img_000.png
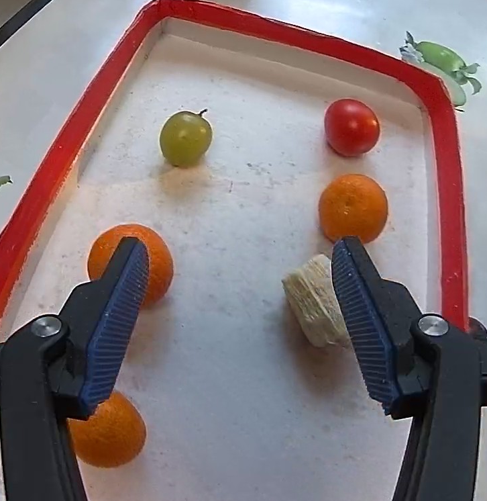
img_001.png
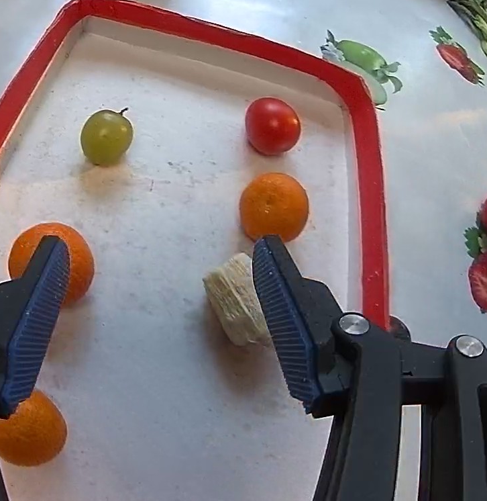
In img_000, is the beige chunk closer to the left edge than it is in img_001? no
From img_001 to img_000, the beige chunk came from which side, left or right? left
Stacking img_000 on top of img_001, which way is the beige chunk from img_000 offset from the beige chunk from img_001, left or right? right
